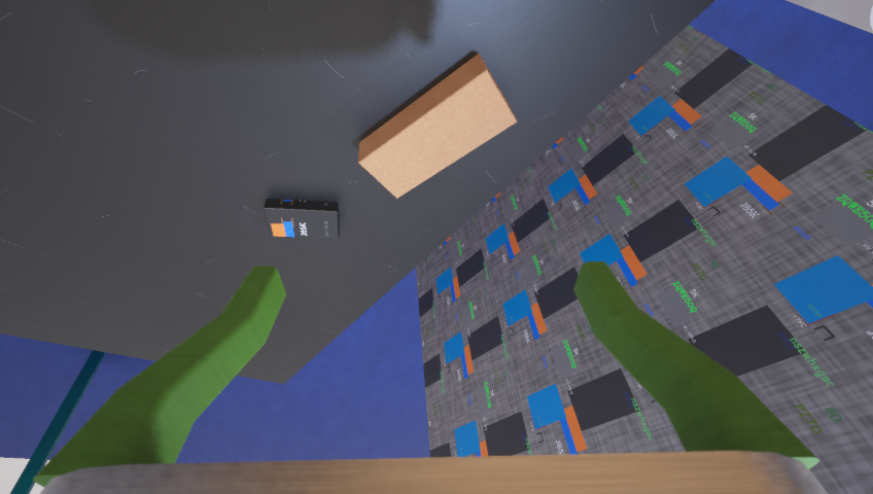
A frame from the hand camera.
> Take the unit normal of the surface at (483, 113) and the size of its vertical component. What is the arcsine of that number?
90°
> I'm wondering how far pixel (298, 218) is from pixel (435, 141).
168 millimetres
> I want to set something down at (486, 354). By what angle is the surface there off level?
90°
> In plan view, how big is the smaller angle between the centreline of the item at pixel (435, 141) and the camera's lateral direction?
35°
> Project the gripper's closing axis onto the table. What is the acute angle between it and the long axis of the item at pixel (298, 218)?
9°
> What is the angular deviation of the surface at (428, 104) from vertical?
1°
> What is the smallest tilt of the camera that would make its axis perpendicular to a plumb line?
42°
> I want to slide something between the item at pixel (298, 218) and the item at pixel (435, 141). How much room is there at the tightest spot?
66 millimetres
